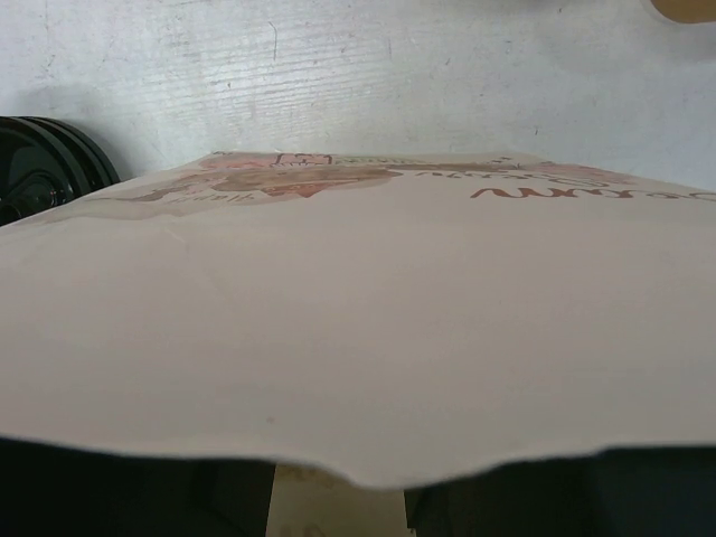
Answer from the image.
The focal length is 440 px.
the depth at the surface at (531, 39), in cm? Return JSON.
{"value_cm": 26.2}
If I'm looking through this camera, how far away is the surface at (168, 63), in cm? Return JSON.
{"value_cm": 26.1}
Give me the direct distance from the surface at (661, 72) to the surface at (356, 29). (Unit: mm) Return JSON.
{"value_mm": 191}
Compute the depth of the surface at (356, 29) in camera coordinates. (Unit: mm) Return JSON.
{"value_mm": 258}
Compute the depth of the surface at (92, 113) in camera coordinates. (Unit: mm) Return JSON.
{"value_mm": 269}
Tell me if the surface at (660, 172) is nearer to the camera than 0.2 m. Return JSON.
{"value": false}
